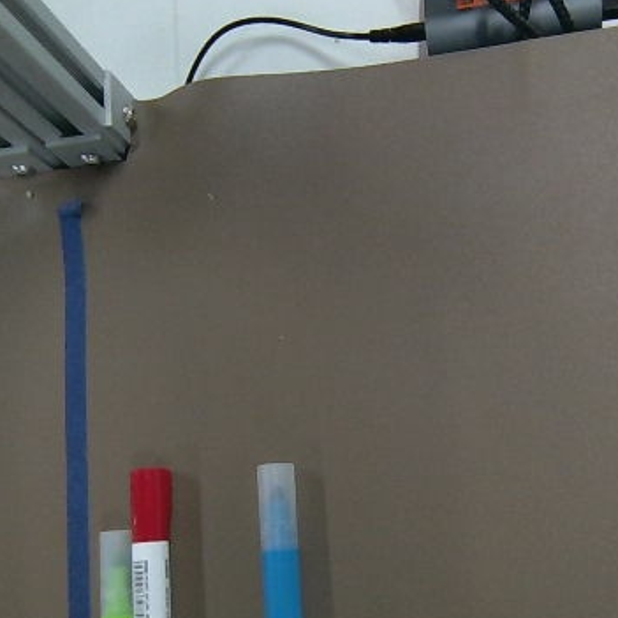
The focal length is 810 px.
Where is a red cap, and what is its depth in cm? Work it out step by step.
Pixel: (150, 485)
Edges: (151, 469), (151, 541)
Size in pixels = 541 − 469 = 72 px
True size ≈ 3.0 cm
Depth = focal length × true size / size in pixels = 810 × 3.0 / 72 = 33.8 cm
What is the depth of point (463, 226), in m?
0.348
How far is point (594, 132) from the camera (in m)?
0.345
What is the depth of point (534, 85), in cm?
35.2
